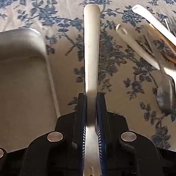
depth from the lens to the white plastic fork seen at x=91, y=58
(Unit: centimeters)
About 12.9 centimeters.
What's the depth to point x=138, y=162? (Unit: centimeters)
About 7.0 centimeters.
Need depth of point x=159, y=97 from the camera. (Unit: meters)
About 0.232 meters.
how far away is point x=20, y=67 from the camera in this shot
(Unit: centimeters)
About 24.1 centimeters.
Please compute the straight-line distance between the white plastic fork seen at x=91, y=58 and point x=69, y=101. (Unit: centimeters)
About 10.7 centimeters.
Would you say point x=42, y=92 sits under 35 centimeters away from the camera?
Yes.
